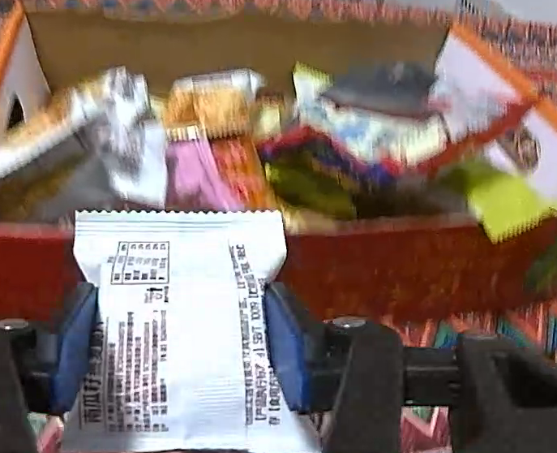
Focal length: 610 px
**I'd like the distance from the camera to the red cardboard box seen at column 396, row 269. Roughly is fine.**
0.25 meters.

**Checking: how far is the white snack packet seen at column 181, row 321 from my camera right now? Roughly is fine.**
Depth: 0.14 meters.

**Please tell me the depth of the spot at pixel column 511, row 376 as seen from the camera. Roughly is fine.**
Roughly 0.10 meters.

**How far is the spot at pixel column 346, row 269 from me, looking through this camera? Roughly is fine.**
The camera is 0.25 meters from the spot at pixel column 346, row 269.

